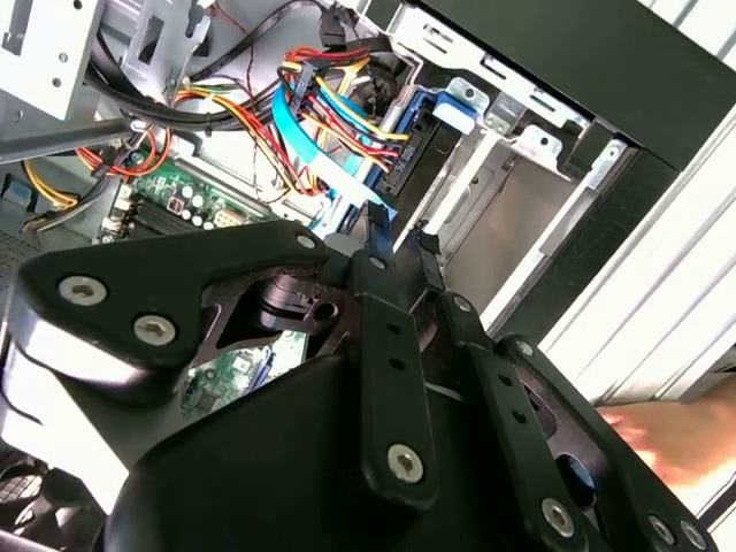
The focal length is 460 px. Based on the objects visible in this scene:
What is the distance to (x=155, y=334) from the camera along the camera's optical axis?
0.07 meters

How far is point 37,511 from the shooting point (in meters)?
0.32

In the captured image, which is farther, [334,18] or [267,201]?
[267,201]

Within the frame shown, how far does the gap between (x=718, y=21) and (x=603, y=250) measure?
251 millimetres

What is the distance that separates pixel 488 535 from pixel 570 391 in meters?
0.06

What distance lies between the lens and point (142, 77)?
277 millimetres

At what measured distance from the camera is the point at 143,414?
0.220 feet

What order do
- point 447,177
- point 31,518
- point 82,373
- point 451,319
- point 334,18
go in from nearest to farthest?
point 82,373
point 451,319
point 447,177
point 334,18
point 31,518

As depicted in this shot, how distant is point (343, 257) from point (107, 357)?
70 millimetres

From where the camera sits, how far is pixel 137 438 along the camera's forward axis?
63 mm

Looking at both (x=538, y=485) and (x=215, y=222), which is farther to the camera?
(x=215, y=222)

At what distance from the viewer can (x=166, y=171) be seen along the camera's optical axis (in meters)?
0.34

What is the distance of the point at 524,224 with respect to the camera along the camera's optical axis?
0.26 meters

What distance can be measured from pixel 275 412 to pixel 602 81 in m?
0.16

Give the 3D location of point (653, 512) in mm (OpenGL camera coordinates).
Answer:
(53, -44, -82)

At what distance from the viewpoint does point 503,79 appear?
6.66 inches

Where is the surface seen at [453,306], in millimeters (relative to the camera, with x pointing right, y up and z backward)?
(24, -9, -126)

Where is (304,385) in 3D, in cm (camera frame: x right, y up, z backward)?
(-1.1, -1.9, -7.9)

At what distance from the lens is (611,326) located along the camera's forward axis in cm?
40.1

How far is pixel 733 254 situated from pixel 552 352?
0.540 feet

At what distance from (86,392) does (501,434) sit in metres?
0.07

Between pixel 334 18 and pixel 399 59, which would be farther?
pixel 399 59

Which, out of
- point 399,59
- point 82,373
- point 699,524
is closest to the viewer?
point 82,373
